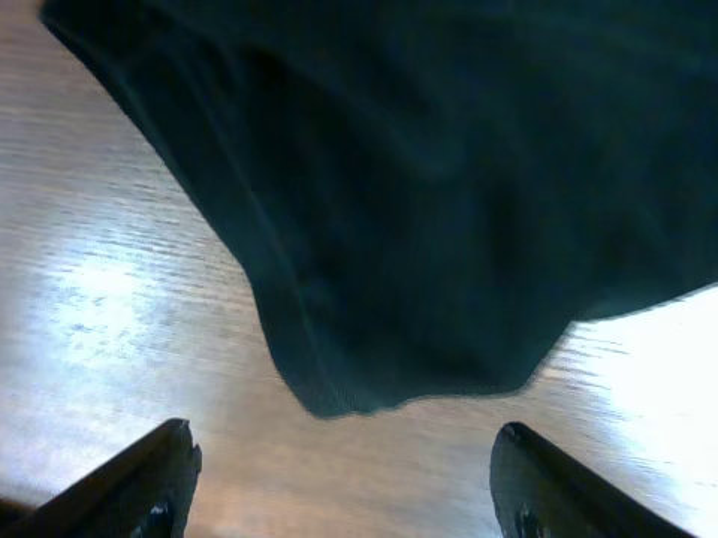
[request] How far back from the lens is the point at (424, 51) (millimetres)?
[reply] ~119 millimetres
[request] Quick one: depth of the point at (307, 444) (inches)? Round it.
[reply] ~7 inches
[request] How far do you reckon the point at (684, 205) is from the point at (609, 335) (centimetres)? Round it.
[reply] ~4 centimetres
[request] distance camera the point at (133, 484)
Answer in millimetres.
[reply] ~69 millimetres
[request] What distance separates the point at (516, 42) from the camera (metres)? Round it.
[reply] ~0.12 metres
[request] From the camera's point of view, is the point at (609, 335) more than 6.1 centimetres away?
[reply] yes
